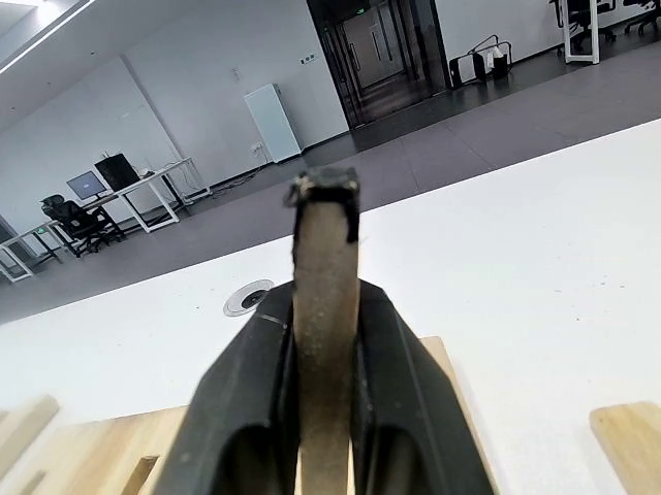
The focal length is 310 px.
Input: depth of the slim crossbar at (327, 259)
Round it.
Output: Looks like 0.06 m.
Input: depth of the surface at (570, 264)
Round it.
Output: Looks like 0.21 m.
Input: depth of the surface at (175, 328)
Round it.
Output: Looks like 0.33 m.
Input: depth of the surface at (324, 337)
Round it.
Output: Looks like 0.06 m.
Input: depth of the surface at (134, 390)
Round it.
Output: Looks like 0.26 m.
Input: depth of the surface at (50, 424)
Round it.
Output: Looks like 0.26 m.
